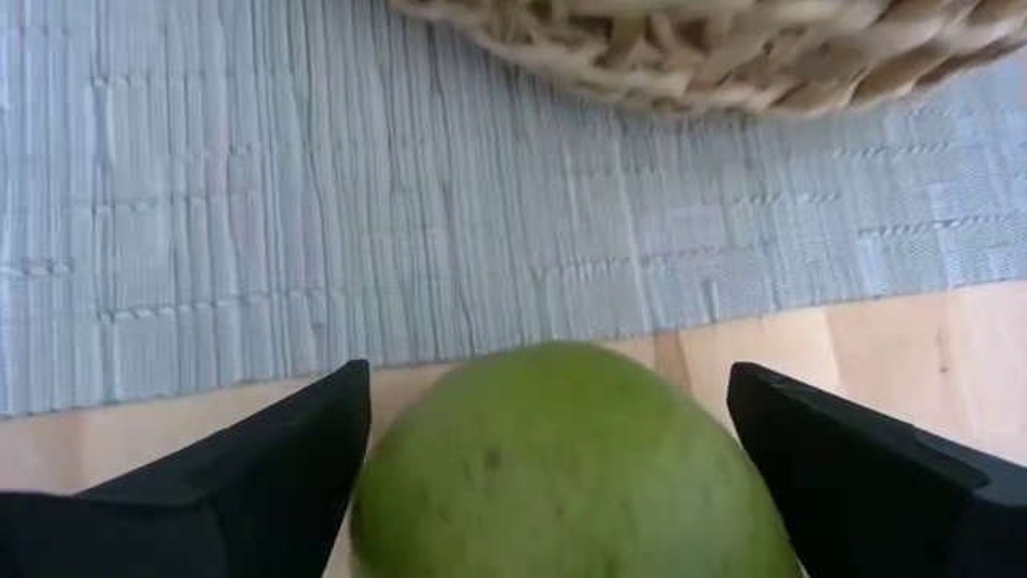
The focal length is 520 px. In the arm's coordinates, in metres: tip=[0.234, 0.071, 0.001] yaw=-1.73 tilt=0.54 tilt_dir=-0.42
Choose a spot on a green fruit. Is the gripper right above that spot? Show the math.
Green fruit: at (554, 471)
Spot straight below the gripper: (559, 382)
Offset right in the picture ≈ -0.009 m
Offset up in the picture ≈ -0.012 m
Picture right, in the arm's axes = (cos(yaw), sin(yaw)) = (cos(-1.73), sin(-1.73)) = (-0.159, -0.987)
Picture up, in the arm's axes = (-sin(yaw), cos(yaw)) = (0.987, -0.159)
Move = offset right × picture right + offset up × picture up = -0.009 × (-0.159, -0.987) + (-0.012) × (0.987, -0.159) = (-0.010, 0.011) m
Target = tip + move = (0.234, 0.071) + (-0.010, 0.011) = (0.224, 0.082) m
Distance to move = √((-0.010)² + 0.011²) = 0.015 m
Lined up (within 0.02 m)? 0.015 < 0.02, so yes
